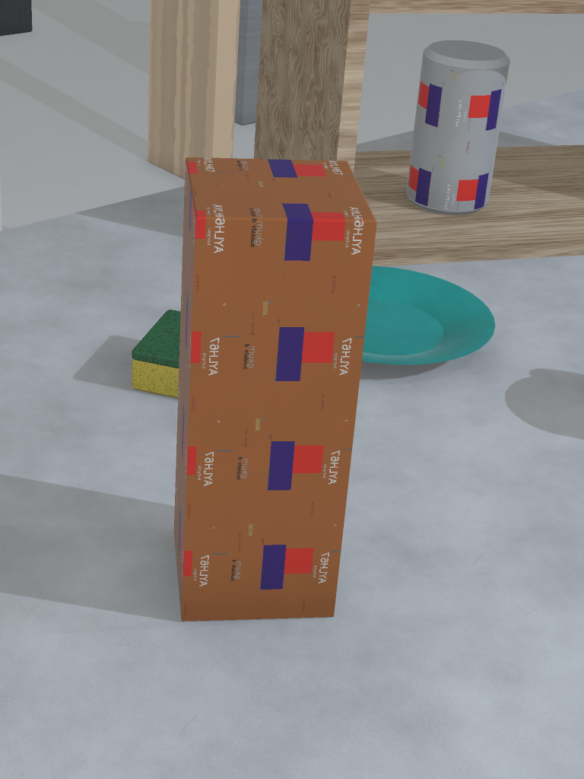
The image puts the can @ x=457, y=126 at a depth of 976 millimetres.
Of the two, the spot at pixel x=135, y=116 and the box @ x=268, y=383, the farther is the spot at pixel x=135, y=116.
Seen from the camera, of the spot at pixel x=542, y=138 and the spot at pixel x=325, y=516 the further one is the spot at pixel x=542, y=138.
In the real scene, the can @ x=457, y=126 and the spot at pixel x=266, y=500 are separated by 503 millimetres, point to point.
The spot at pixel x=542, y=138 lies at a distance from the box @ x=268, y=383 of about 796 millimetres.
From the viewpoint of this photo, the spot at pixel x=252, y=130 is 3259 millimetres away.
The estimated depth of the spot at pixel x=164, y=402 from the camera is 756 millimetres.
